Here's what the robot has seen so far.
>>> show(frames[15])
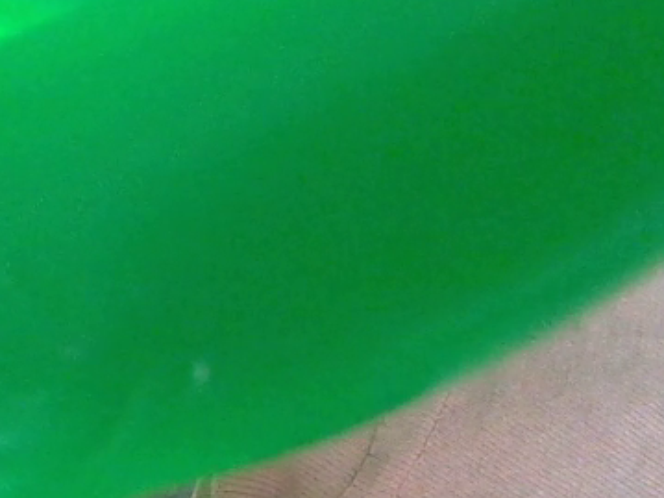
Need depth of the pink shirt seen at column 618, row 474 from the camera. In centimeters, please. 12.6
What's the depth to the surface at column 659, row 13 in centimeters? 11.2
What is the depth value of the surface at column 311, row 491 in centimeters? 10.4
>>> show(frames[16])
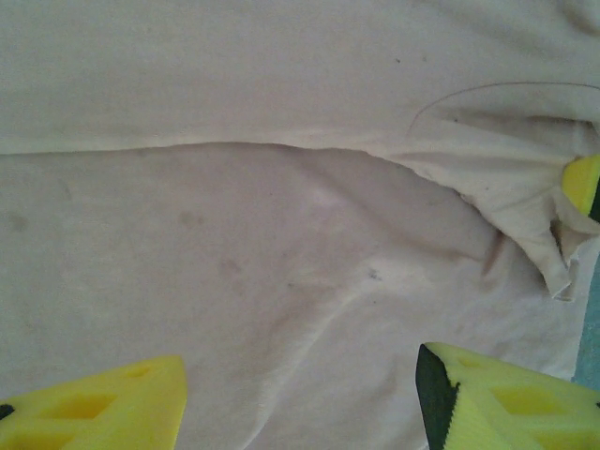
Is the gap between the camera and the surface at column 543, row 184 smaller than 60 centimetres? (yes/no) yes
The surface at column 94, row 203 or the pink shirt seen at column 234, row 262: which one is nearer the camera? surface at column 94, row 203
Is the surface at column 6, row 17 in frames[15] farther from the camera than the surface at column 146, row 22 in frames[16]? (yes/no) no
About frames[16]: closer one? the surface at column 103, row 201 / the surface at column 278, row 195 surface at column 103, row 201
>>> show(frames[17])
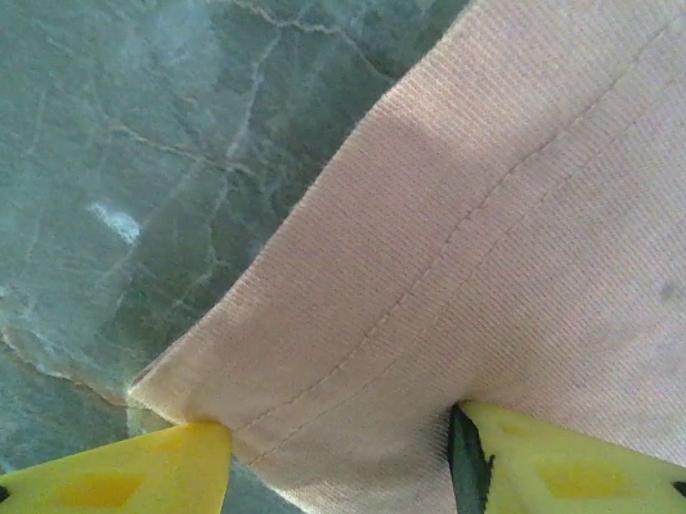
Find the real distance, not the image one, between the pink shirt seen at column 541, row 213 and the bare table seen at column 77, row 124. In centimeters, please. 7.2
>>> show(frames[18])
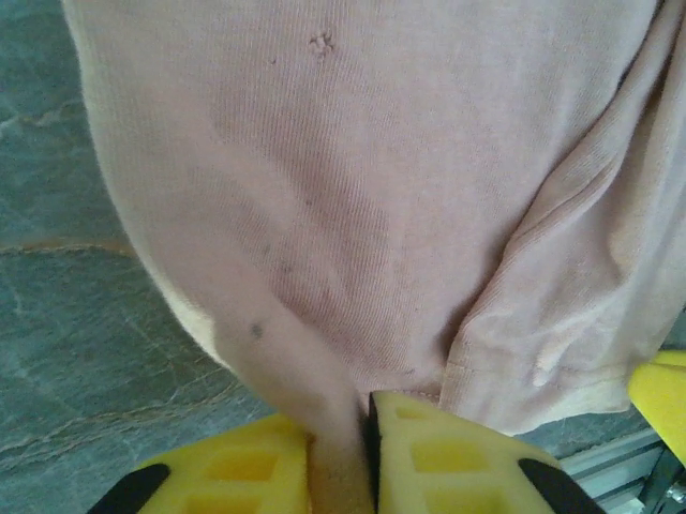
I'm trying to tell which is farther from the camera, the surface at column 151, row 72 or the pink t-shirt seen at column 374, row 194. pink t-shirt seen at column 374, row 194
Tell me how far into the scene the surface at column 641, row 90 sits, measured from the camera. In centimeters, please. 11.1
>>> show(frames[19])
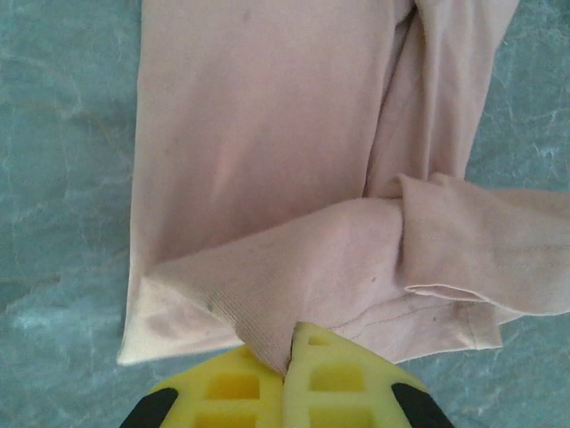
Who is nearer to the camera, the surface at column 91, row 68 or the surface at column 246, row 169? surface at column 91, row 68
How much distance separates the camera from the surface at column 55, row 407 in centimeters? 18.0
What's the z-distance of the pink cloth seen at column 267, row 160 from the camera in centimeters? 19.1
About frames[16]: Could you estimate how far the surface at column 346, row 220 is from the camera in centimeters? 20.6
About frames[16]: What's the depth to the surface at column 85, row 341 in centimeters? 15.7
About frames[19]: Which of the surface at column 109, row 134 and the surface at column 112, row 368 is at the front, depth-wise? surface at column 109, row 134
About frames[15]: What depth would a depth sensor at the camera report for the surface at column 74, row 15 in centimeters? 11.0
